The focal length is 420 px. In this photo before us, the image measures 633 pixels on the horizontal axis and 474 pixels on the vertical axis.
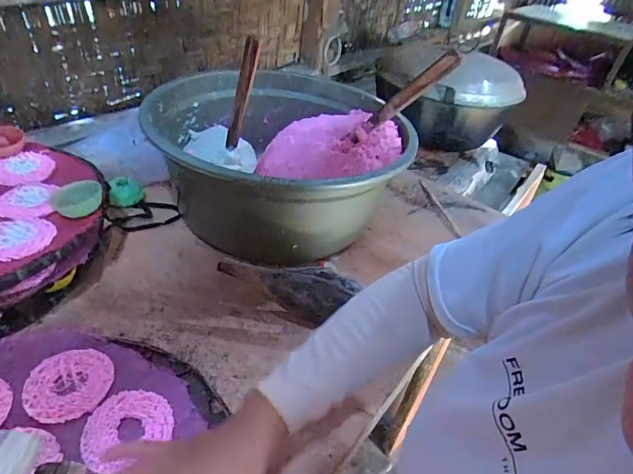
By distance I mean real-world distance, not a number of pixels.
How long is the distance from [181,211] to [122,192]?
0.327 ft

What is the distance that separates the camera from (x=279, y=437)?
0.336 meters

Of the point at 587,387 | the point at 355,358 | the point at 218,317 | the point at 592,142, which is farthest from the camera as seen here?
the point at 592,142

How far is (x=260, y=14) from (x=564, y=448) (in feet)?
4.312

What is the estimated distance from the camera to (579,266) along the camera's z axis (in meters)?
0.238

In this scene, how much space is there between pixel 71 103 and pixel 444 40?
1.821 metres

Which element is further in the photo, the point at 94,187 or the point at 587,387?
the point at 94,187

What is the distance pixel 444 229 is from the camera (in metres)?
0.774

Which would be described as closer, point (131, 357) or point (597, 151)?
point (131, 357)

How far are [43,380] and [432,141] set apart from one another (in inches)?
42.99

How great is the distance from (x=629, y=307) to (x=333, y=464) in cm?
32.0

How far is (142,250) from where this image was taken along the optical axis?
632 mm

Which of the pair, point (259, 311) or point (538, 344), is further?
point (259, 311)

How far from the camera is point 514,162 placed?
1634 millimetres

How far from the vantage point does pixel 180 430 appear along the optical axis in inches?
16.40

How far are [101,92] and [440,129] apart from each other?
0.869 metres

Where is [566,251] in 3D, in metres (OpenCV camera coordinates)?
(0.146, 0.009, 0.248)

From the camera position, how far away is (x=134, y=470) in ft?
1.064

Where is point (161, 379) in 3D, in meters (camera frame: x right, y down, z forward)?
(-0.167, 0.153, 0.457)

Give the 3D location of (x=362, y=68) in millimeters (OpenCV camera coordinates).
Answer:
(177, -656, 1650)

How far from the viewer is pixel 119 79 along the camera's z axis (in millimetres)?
983

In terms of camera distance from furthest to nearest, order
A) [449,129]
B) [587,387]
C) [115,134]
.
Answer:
[449,129]
[115,134]
[587,387]

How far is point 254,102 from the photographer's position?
2.774 feet
